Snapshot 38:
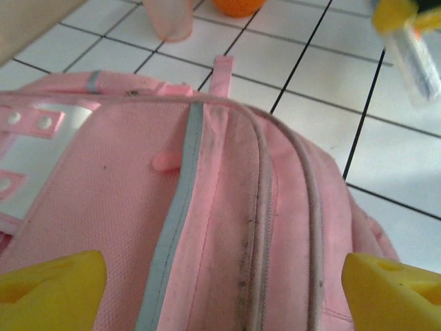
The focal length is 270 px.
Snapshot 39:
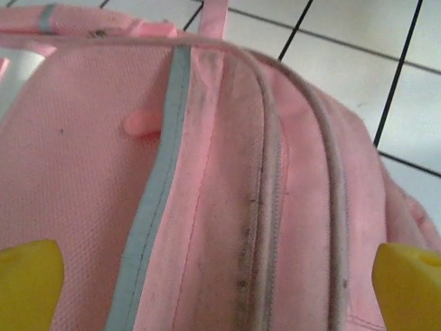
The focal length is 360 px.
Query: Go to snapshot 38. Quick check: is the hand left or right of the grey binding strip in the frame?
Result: right
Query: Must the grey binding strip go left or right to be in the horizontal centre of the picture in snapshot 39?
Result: right
